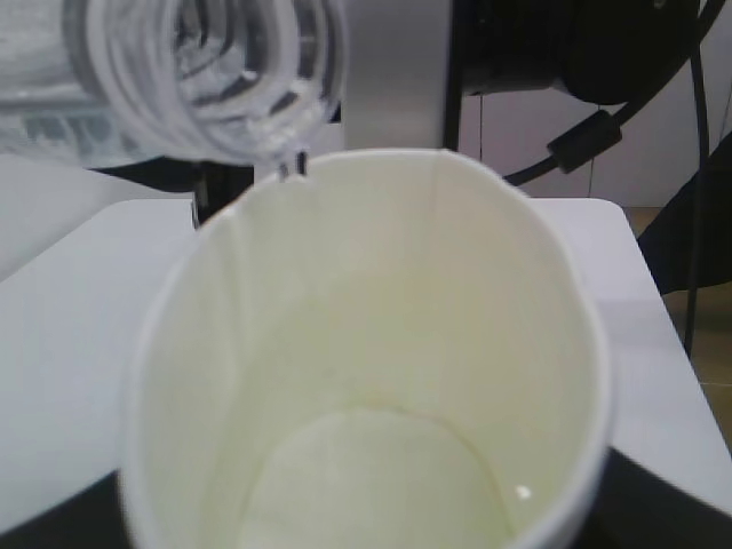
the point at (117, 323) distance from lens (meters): 0.459
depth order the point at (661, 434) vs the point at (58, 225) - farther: point at (58, 225)
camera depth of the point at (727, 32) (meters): 1.532
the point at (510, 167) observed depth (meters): 1.835
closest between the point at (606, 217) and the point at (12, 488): point at (12, 488)
